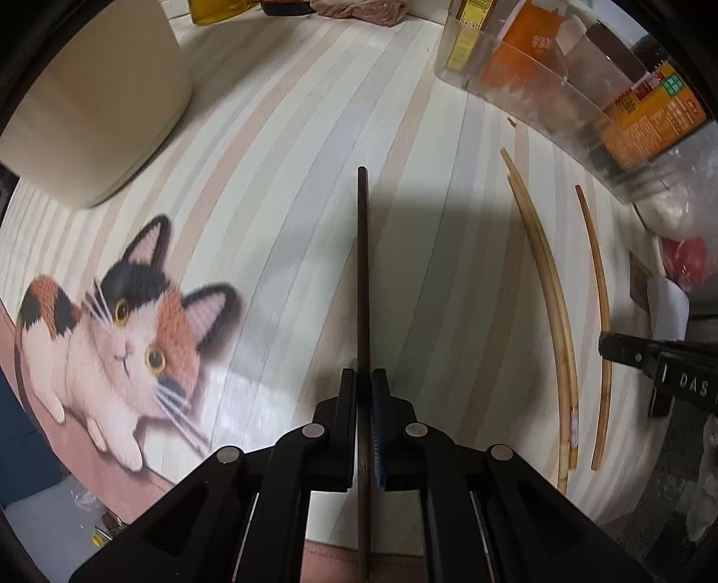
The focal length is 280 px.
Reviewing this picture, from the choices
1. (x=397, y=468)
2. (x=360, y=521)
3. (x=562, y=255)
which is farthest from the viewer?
(x=562, y=255)

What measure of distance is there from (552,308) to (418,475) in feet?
0.447

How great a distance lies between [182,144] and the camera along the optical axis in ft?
0.430

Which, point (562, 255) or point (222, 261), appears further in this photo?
point (562, 255)

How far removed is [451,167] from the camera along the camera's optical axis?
146 millimetres

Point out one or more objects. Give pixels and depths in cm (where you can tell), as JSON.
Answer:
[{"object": "cream container", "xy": [94, 102]}, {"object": "clear plastic organizer", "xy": [561, 93]}, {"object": "dark brown chopstick", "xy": [362, 269], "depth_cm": 13.2}, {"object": "held light chopstick", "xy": [601, 286]}]

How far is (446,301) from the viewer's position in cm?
13.5

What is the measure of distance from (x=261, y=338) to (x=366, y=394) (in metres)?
0.055

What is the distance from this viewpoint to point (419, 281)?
0.442 feet

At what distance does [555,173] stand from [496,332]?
0.144 m

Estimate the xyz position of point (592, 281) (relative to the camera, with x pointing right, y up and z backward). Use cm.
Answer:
(17.0, 1.7, -15.0)

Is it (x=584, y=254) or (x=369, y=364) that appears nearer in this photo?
(x=369, y=364)

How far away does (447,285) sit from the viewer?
0.446 feet

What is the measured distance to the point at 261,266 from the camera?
128 millimetres

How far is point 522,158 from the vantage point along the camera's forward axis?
0.508 feet

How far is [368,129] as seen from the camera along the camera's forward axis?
0.470 feet

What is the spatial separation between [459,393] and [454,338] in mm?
29

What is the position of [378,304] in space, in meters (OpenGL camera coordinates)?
(0.008, 0.000, -0.131)
